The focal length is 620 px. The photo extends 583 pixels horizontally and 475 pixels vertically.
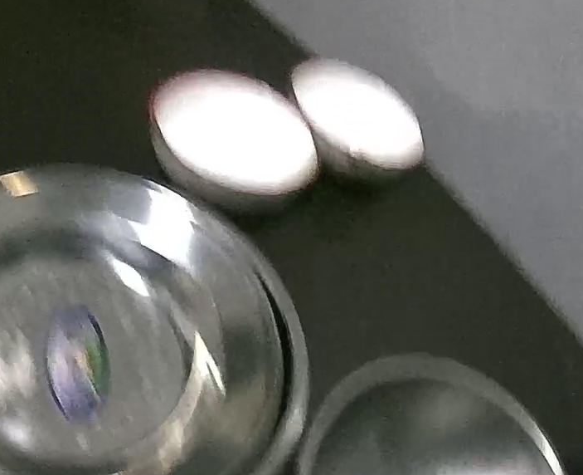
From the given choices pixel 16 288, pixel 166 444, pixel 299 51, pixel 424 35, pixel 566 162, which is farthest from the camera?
pixel 299 51

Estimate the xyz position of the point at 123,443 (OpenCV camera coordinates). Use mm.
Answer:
(-64, 75, 218)

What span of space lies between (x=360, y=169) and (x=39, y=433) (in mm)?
237

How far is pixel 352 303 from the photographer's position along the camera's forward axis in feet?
1.039

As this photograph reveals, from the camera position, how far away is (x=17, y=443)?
0.657 feet

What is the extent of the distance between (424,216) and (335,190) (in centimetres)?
6.2

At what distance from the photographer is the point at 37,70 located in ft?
1.169

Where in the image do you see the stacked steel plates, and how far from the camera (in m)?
(89,359), 0.235 m

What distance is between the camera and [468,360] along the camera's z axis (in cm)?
32.2

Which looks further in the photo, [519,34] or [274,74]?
[274,74]

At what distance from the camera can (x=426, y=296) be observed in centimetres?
34.2

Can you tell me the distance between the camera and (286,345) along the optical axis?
249mm

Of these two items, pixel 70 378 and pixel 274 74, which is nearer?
pixel 70 378

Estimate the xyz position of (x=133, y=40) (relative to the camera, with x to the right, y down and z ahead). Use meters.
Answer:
(-0.108, -0.142, 0.410)

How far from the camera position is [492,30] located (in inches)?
14.68

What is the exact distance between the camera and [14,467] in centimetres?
18.9

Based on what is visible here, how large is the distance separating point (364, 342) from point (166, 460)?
0.411 feet

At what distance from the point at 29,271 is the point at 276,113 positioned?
0.164m
